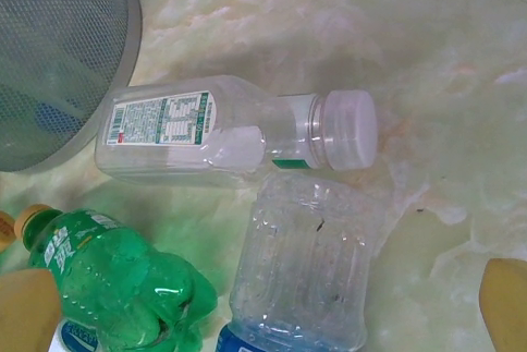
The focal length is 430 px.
If the picture were mirrored top-to-bottom, would the green bottle at (121, 287) then sit nearer the bottom edge than the white-labelled bottle at (225, 135)?
Answer: no
Which has less clearance from the photo's top edge, the white-labelled bottle at (225, 135) or the green bottle at (121, 287)?
Answer: the white-labelled bottle
To tow the white-labelled bottle at (225, 135) farther from the green bottle at (121, 287), which way should the robot drag it, left or right?
Answer: right
If the robot pushed the green bottle at (121, 287) sideways toward the white-labelled bottle at (225, 135), would it push to the left or right, as seen by the camera?
Answer: right
